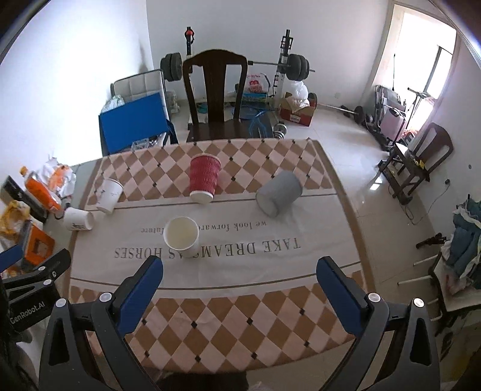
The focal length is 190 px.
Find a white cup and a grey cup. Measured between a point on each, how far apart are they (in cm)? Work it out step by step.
White cup: pixel (182, 234), depth ≈ 39.2 cm
Grey cup: pixel (278, 193), depth ≈ 42.6 cm
Gap in the image plane ≈ 23.6 cm
Depth gap = 42.6 - 39.2 = 3.4 cm
Total distance = √(gap in the image plane² + depth gap²) = √(23.6² + 3.4²) = 23.8 cm
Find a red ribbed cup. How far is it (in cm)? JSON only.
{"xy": [204, 178], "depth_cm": 45.4}
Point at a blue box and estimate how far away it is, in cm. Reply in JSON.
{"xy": [132, 121], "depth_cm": 95.7}
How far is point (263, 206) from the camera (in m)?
0.471
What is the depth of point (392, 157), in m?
1.492
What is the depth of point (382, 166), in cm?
163.0
